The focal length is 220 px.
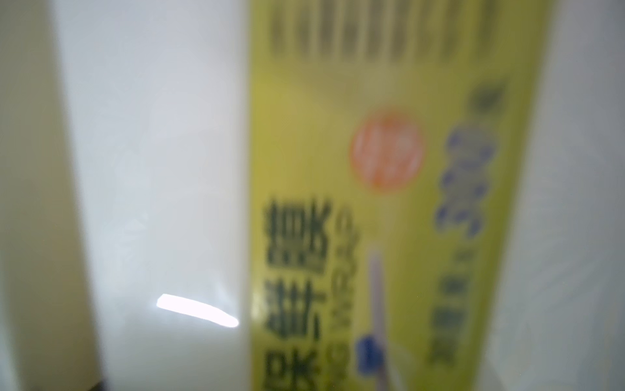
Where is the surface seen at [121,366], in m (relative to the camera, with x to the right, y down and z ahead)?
(-0.119, 0.103, 0.140)

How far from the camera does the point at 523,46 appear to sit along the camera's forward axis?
102 mm

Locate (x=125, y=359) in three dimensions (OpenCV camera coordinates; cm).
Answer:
(-11.5, 9.9, 13.9)

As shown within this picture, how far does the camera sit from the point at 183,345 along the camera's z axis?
83 millimetres

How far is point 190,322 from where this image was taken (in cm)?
8.9

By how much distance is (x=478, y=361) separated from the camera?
0.211 feet

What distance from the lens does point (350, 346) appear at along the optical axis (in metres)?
0.13

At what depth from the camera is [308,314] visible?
128 millimetres

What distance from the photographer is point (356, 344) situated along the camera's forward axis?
130 mm

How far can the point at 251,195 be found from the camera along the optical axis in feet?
0.39

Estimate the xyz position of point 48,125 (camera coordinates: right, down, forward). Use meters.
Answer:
(-0.138, -0.033, 0.116)

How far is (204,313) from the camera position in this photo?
13.1 cm
